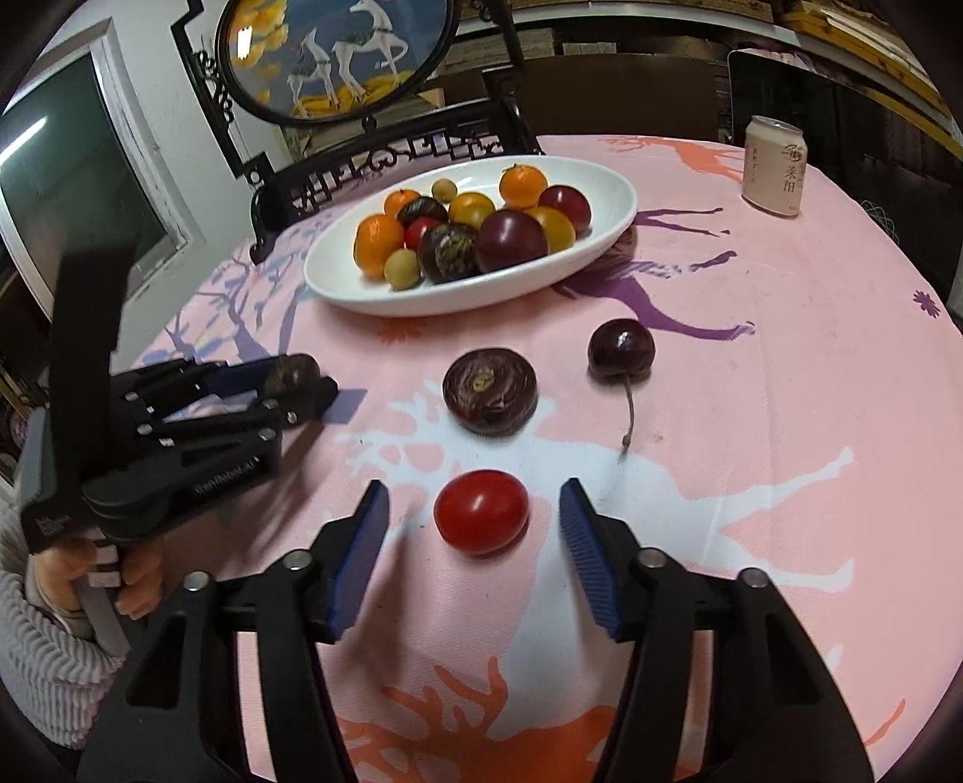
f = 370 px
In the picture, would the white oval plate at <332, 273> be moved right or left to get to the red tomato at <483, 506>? right
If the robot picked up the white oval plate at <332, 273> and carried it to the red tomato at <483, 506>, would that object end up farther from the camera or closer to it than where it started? closer
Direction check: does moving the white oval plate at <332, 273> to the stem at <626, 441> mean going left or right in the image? right
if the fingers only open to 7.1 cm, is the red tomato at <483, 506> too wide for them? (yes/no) No
